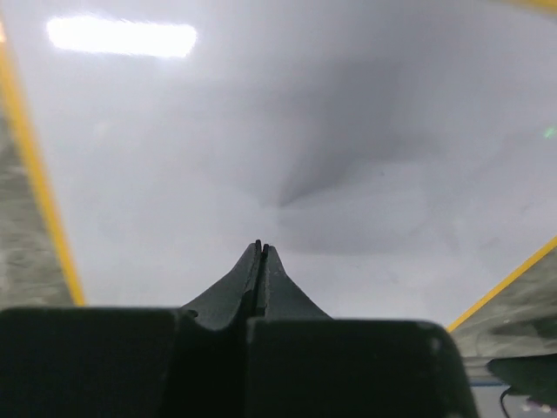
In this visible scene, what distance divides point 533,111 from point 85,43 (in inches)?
6.85

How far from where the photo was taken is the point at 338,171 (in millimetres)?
158

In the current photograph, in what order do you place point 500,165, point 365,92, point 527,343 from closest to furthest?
point 365,92 → point 500,165 → point 527,343

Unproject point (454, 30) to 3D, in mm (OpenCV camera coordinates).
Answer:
(61, -62, 116)

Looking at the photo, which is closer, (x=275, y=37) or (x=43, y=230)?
(x=275, y=37)

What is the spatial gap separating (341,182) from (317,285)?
0.09 meters

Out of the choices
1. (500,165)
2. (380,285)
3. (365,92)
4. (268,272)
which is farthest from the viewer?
(380,285)

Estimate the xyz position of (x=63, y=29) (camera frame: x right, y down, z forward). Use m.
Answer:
(-0.070, -0.060, 0.110)

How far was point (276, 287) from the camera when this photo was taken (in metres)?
0.09

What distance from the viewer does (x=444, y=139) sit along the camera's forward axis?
148mm

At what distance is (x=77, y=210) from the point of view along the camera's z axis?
16.9cm

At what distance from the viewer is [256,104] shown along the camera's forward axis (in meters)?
0.13

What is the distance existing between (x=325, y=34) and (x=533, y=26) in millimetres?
72

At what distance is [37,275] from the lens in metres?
0.21

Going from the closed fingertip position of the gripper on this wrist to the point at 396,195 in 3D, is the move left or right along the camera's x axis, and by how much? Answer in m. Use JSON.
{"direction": "right", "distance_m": 0.066}

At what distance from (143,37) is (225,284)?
0.09 metres

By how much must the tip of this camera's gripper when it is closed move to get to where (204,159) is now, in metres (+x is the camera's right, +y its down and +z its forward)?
(-0.026, -0.040, 0.001)

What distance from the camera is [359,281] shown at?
22.6cm

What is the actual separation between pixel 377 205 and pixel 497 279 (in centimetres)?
12.7

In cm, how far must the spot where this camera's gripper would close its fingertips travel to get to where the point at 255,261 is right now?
3.1

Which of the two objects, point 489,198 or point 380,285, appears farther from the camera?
point 380,285

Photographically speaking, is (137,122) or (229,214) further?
(229,214)

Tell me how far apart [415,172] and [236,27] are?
0.10 meters

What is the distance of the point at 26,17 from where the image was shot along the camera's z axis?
10.7 centimetres

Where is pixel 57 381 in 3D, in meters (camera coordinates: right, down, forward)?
(-0.019, 0.015, 0.030)

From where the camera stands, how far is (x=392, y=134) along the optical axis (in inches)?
5.72

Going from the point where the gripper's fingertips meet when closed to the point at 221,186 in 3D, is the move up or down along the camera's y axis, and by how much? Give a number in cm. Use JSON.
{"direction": "up", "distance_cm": 2.9}
